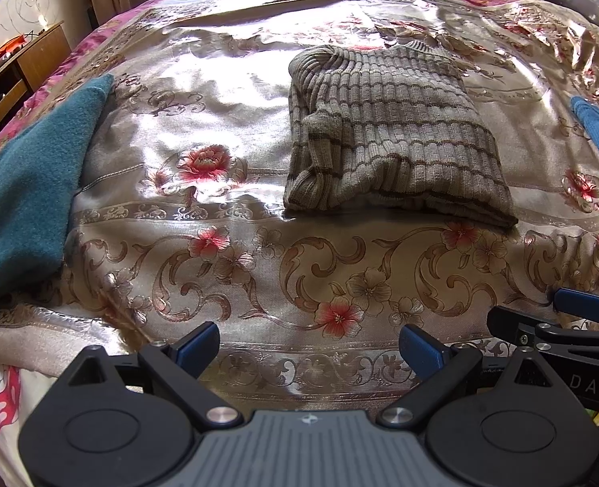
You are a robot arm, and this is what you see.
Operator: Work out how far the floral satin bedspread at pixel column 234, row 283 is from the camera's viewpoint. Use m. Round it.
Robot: 0.20 m
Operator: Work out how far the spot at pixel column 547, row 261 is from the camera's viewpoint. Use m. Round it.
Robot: 0.17 m
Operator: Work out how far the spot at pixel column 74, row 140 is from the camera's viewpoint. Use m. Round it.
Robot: 0.26 m
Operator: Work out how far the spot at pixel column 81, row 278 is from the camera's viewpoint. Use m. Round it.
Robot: 0.21 m
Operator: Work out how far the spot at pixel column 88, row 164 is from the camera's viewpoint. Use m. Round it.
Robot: 0.28 m
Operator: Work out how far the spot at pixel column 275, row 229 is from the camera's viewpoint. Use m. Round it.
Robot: 0.22 m
